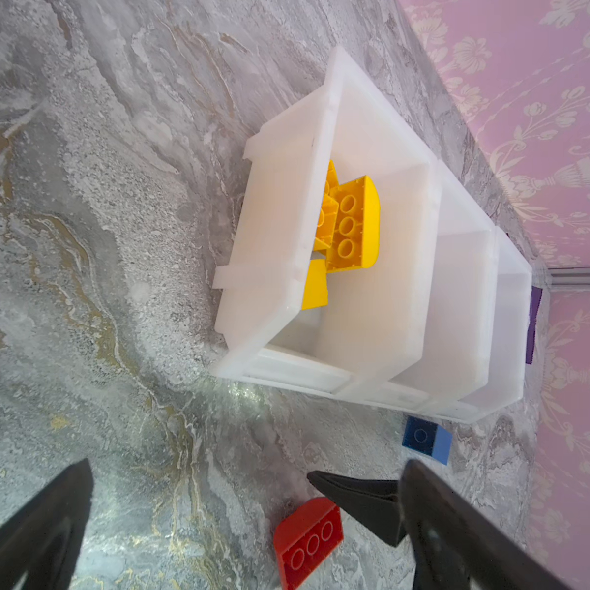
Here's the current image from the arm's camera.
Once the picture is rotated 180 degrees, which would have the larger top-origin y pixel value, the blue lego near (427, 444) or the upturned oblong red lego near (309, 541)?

the blue lego

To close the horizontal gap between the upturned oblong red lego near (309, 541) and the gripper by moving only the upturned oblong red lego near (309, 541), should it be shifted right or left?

left

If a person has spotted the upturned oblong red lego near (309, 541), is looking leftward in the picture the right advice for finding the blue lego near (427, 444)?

no

